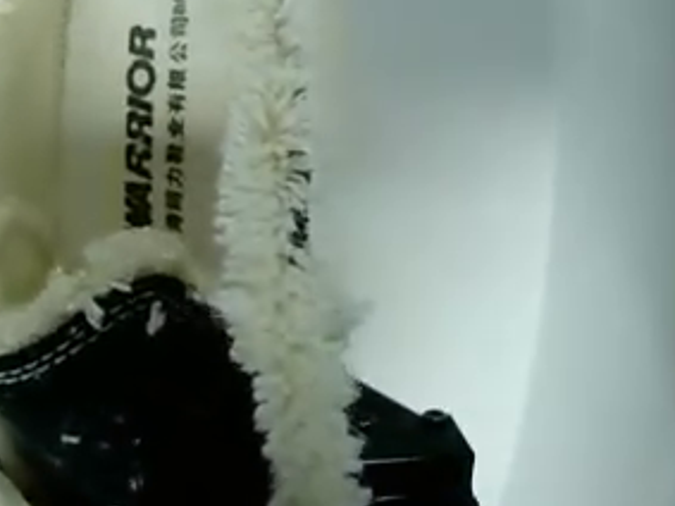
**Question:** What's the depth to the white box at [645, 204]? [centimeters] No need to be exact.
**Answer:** approx. 18 centimeters

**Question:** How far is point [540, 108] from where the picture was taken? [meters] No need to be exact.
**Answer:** approx. 0.19 meters

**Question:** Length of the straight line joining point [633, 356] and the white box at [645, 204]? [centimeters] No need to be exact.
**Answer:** approx. 7 centimeters

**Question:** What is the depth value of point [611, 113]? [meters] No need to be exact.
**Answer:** approx. 0.18 meters

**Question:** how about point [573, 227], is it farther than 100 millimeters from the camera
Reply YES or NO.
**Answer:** YES

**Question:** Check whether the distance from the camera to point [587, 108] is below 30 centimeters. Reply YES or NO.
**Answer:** YES

